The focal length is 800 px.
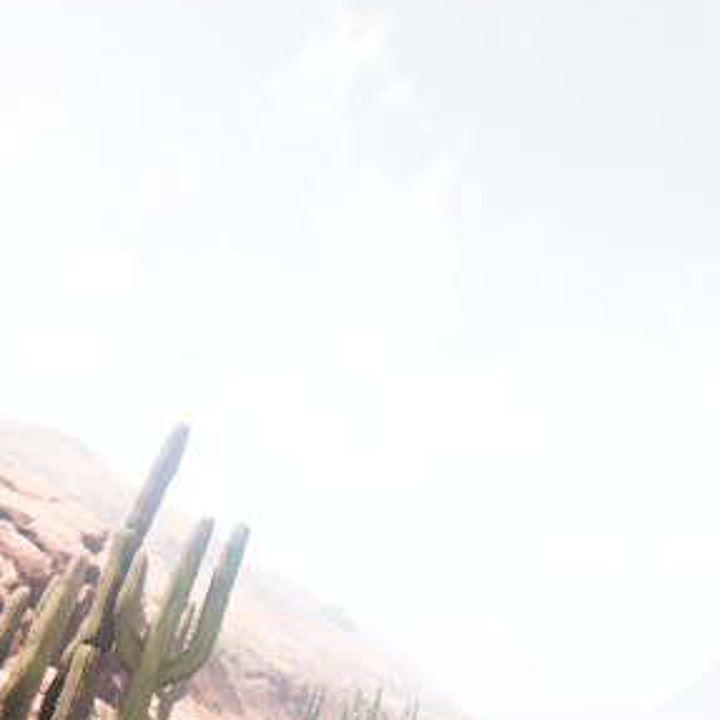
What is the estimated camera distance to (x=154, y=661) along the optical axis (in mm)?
7443

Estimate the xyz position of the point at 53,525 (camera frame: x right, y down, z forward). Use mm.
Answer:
(-7590, 4025, 19530)

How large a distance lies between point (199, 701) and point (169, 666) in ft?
92.7

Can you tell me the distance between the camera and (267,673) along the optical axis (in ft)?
203

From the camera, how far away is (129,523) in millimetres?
8176

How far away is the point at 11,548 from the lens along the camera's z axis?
59.6 feet

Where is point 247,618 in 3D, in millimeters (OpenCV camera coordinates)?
(-10580, 22987, 73683)

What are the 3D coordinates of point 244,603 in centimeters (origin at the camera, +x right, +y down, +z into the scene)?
(-1131, 2266, 7700)

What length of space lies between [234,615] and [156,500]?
67.7m

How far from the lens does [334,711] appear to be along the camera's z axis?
209 ft

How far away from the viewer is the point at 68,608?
22.8ft

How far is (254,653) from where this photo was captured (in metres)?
63.2

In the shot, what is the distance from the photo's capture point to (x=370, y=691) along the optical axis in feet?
245

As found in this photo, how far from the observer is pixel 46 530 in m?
18.8
